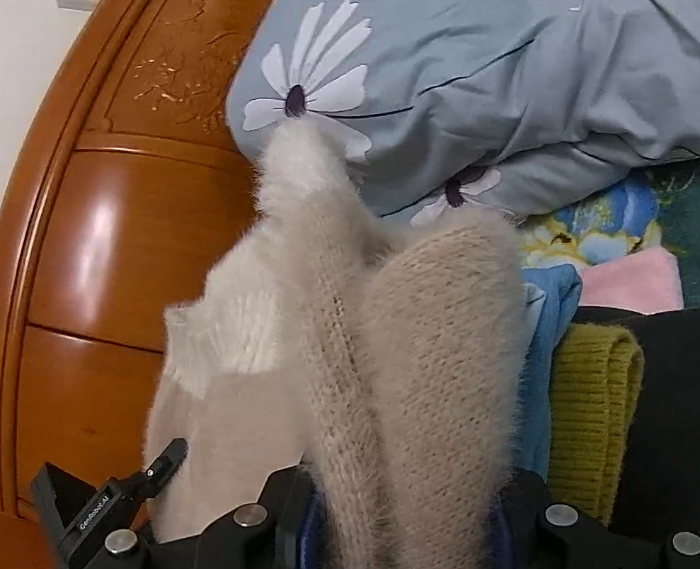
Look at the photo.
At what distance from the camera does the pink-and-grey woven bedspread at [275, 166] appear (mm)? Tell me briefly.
I can't tell, because I don't see any pink-and-grey woven bedspread.
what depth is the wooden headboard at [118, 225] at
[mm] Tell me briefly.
Close to 548 millimetres.
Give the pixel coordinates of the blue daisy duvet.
[543, 47]
